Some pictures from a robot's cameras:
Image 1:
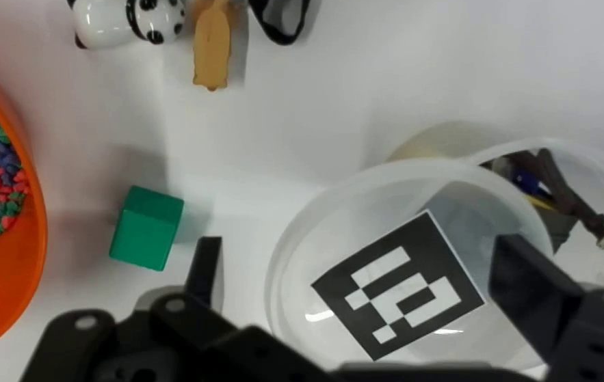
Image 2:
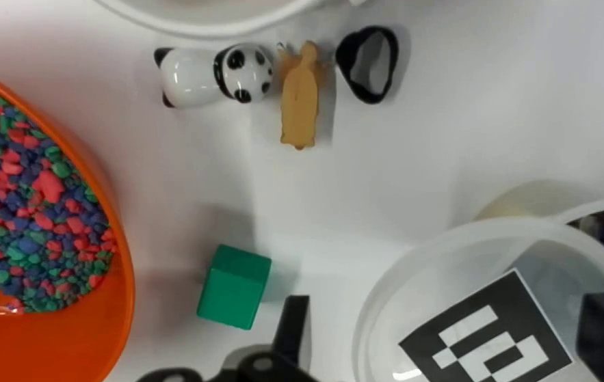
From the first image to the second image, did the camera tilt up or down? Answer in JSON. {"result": "up"}
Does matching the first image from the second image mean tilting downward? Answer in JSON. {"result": "yes"}
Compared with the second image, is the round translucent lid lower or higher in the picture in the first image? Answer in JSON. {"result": "higher"}
